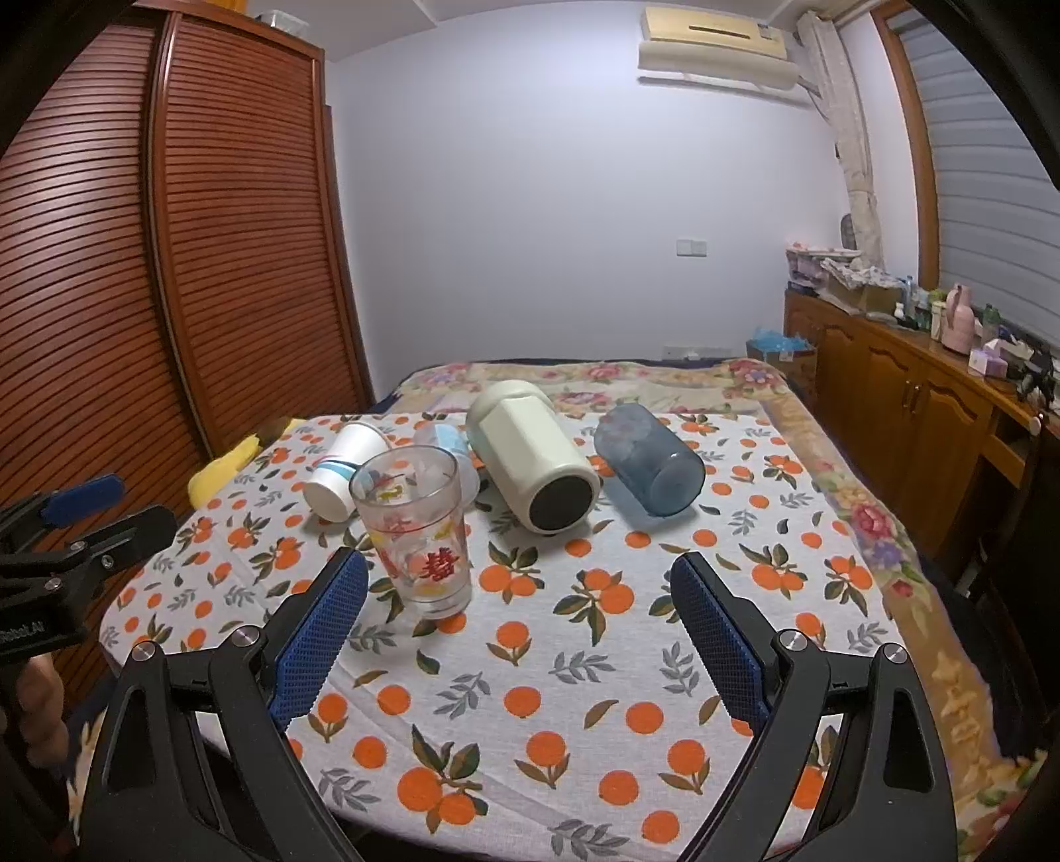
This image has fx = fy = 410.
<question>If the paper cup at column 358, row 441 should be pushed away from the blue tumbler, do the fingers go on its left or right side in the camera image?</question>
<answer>right</answer>
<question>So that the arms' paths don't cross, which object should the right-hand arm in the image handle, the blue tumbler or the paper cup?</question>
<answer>the blue tumbler</answer>
